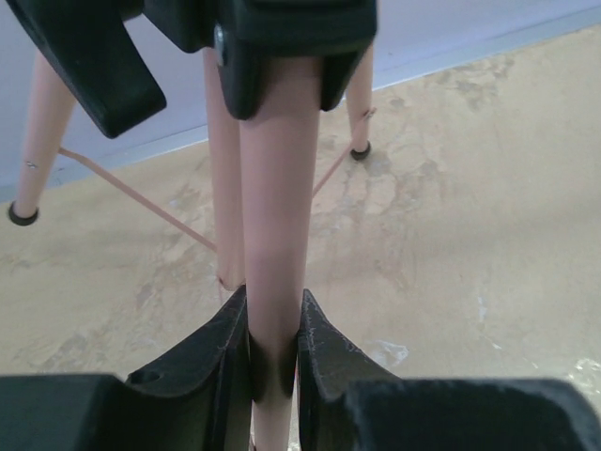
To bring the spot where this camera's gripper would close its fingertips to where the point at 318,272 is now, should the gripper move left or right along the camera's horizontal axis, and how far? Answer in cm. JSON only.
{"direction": "right", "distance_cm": 2.5}

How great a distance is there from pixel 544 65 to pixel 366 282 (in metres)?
0.28

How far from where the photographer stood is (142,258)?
36.3 centimetres

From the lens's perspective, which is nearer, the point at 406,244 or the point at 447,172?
the point at 406,244

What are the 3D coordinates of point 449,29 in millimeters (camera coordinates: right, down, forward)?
(151, -199, 411)

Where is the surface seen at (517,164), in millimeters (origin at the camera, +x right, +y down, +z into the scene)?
(191, -53, 356)

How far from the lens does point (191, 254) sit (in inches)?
14.13

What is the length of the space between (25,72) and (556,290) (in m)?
0.47

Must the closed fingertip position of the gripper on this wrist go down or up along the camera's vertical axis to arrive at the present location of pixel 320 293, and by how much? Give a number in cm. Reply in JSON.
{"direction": "down", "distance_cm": 3.0}

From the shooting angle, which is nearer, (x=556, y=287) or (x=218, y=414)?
(x=218, y=414)

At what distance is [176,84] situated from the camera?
15.26 inches

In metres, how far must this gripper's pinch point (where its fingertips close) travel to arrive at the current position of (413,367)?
0.19

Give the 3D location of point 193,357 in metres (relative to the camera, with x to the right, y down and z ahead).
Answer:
(-0.022, 0.027, 0.083)

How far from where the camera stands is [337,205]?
36.1cm

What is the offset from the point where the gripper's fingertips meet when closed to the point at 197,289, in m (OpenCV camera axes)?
(-0.079, 0.029, 0.196)

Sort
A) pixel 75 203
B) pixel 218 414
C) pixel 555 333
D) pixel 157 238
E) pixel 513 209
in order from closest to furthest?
1. pixel 218 414
2. pixel 555 333
3. pixel 513 209
4. pixel 157 238
5. pixel 75 203

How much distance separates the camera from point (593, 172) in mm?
343

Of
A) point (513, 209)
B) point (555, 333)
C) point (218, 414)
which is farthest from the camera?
point (513, 209)

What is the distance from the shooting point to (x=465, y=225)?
0.34 m

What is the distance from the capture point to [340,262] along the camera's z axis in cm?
33.8

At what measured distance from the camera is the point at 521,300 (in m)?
0.31

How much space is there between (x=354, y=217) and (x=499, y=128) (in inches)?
6.34

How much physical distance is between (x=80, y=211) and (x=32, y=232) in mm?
51

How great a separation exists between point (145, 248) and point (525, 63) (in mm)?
411

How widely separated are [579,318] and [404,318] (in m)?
0.13

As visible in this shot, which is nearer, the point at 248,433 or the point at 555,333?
the point at 248,433

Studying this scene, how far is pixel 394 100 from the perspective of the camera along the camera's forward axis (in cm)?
40.3
